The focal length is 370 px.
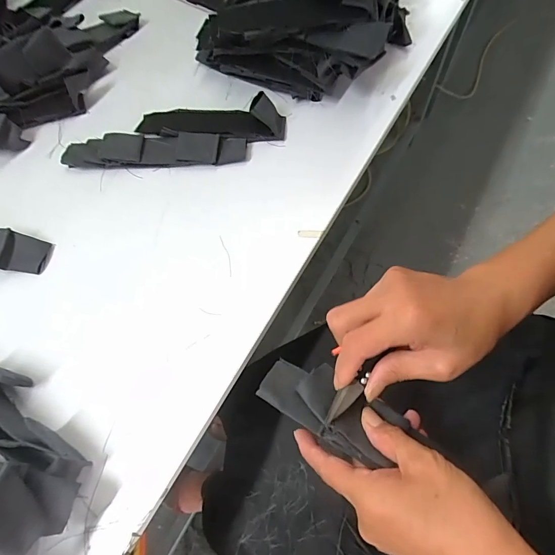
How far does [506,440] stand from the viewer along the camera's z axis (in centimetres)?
28.5

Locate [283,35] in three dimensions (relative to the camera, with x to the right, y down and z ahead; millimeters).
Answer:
(8, -311, 475)

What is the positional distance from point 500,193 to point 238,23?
123.6 centimetres

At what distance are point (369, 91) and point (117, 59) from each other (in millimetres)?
414

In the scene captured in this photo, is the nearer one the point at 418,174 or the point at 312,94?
the point at 312,94

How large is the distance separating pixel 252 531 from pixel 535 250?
41.0 centimetres

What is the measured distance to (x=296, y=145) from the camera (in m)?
0.502

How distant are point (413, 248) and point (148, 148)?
3.405 ft

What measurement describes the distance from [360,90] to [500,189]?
1073mm

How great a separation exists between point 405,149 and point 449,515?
1.376 metres

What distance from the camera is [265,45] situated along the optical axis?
0.493 m

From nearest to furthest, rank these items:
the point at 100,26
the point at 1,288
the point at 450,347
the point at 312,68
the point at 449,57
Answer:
1. the point at 450,347
2. the point at 1,288
3. the point at 312,68
4. the point at 100,26
5. the point at 449,57

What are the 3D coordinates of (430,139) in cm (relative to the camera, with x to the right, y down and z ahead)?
(57.7, -51.8, 139.4)

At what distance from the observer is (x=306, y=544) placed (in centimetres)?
39.2

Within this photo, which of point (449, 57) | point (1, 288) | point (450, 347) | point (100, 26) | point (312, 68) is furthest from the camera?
point (449, 57)

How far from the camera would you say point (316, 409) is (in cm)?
25.9

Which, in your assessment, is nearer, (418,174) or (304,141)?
(304,141)

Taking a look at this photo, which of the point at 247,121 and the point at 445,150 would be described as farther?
the point at 445,150

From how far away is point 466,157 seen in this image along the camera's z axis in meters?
1.382

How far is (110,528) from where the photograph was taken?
305mm

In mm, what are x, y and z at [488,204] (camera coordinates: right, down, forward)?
(765, -265, 1343)

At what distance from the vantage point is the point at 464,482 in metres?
0.205

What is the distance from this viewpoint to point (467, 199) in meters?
1.341
